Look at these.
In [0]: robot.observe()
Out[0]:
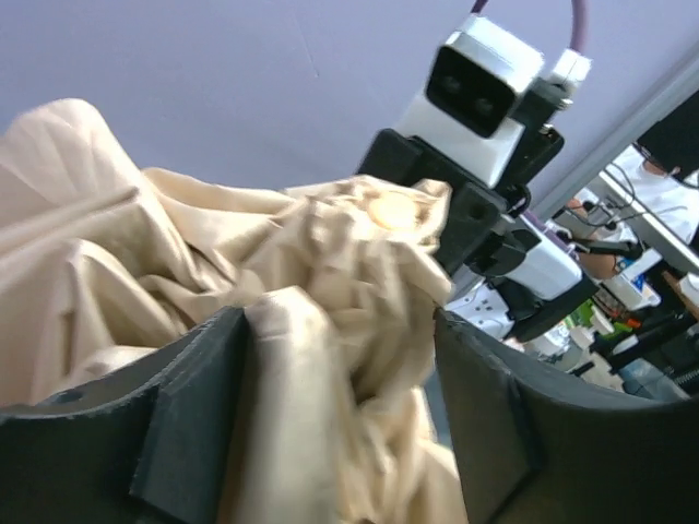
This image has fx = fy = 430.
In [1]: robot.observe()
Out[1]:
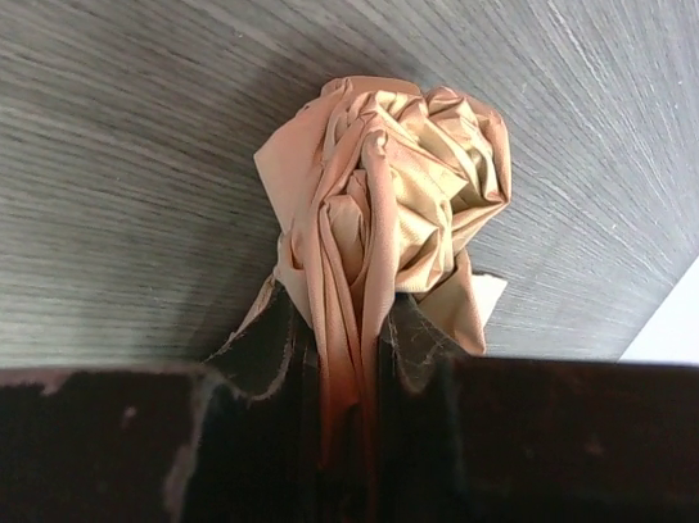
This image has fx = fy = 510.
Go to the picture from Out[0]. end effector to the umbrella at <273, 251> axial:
12 mm
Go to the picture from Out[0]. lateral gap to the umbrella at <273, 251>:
22 mm to the left
